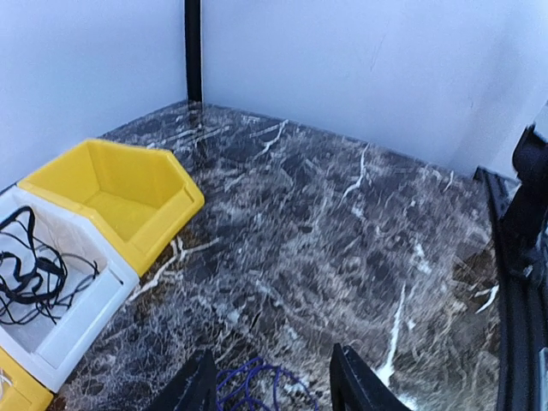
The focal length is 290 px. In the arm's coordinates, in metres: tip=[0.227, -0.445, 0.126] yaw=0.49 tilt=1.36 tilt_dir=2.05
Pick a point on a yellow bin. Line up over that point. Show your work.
Yellow bin: pixel (138, 194)
Spot straight below the gripper: below the image
Gap right in the image ~ -0.157 m
Gap up in the image ~ 0.238 m
Image right, in the arm's axes = (cos(yaw), sin(yaw)) = (cos(0.49), sin(0.49)) = (0.882, 0.471)
Image up, in the arm's axes = (-sin(yaw), cos(yaw)) = (-0.471, 0.882)
Move = gap right * image right + gap up * image up = -0.157 * (0.882, 0.471) + 0.238 * (-0.471, 0.882) = (-0.251, 0.136) m
Target = tip + move = (0.227, -0.445) + (-0.251, 0.136) = (-0.024, -0.309) m
Distance to move = sqrt((-0.251)**2 + 0.136**2) = 0.285 m
Already lined up (within 0.02 m)? 0.285 >= 0.02, so no
